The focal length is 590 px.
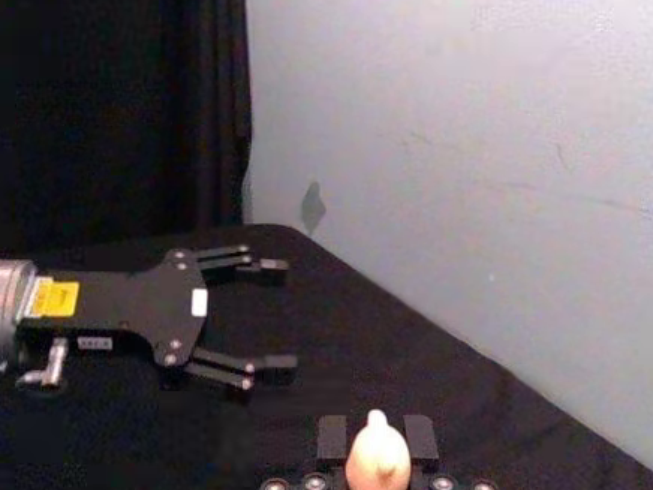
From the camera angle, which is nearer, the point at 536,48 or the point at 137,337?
the point at 137,337

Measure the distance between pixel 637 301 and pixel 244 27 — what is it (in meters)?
0.695

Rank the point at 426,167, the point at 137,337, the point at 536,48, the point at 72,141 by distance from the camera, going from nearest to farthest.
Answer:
the point at 137,337 → the point at 536,48 → the point at 426,167 → the point at 72,141

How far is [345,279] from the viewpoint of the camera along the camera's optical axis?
27.48 inches

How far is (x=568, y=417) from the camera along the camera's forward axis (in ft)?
1.519

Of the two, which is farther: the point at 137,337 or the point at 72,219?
the point at 72,219

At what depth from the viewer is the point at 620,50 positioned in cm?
39.6

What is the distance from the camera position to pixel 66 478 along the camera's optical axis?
1.274ft

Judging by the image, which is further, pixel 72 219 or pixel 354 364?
pixel 72 219

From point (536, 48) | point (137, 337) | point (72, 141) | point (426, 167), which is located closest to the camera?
point (137, 337)

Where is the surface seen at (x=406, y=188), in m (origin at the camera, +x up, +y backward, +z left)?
(0.060, -0.626, -0.086)

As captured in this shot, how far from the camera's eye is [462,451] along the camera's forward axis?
0.427m

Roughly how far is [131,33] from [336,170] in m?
0.383

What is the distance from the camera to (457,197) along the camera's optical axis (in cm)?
55.9

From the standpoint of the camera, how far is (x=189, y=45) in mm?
890

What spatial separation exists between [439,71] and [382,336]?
26.0 cm

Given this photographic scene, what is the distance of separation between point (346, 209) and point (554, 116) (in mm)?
327

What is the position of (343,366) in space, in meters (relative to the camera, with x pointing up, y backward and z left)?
(-0.109, -0.529, -0.016)

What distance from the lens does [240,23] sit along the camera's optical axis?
88.7 cm

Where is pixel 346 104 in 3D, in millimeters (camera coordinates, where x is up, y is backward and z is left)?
(167, -698, -25)

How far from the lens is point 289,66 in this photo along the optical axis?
2.635 ft

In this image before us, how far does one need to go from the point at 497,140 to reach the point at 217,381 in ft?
1.060

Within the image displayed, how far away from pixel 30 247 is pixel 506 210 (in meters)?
0.705
